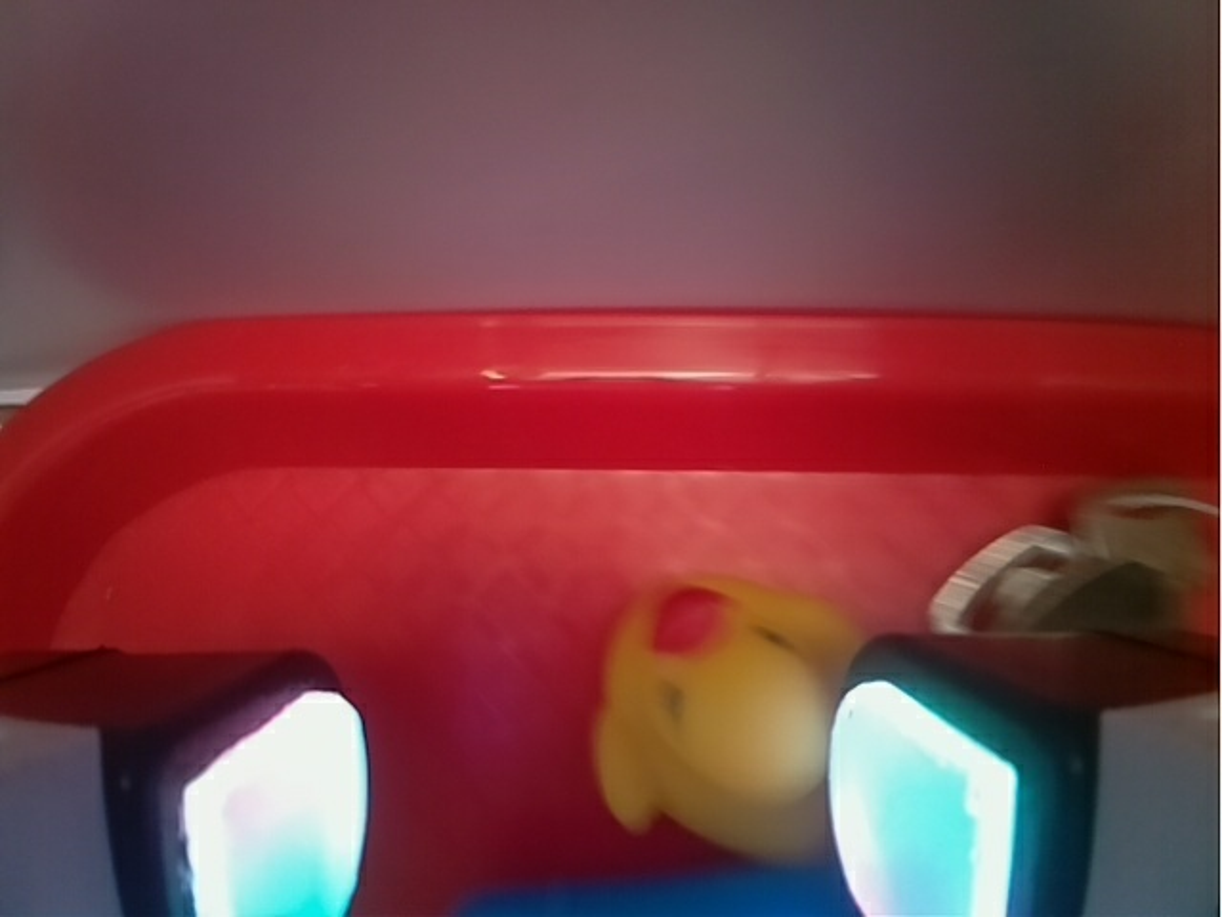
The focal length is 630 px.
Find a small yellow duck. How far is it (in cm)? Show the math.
Position in the image: (716, 717)
Edges: (696, 833), (746, 583)
Apparent span = √((746 - 696)² + (833 - 583)²) = 255 px
True span ≈ 3.5 cm
Distance = focal length × true span / apparent span = 630 × 3.5 / 255 = 8.6 cm
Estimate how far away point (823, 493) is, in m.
0.094
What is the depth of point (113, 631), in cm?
9.8
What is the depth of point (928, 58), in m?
0.060
